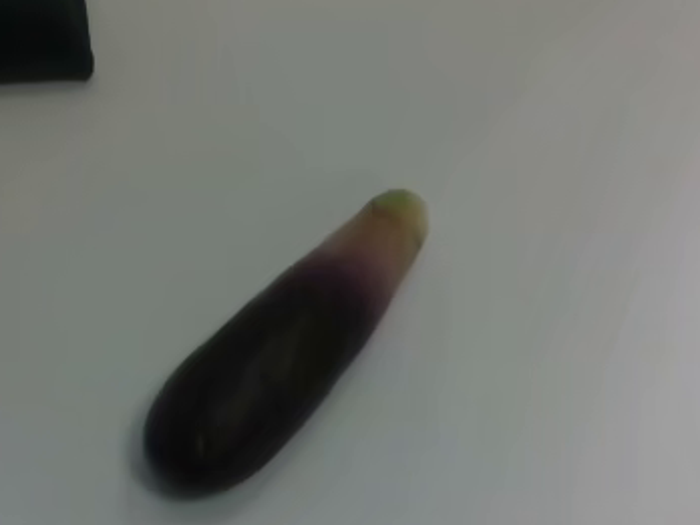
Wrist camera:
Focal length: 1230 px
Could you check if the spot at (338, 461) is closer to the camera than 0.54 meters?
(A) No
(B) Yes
B
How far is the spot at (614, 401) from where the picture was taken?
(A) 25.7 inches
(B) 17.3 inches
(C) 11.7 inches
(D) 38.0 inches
B
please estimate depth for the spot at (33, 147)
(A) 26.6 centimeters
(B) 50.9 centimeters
B
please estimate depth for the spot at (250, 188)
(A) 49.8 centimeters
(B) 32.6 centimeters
A
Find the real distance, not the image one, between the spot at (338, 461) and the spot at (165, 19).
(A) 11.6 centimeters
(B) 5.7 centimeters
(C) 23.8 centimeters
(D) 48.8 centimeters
C
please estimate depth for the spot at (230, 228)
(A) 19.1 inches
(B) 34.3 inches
A
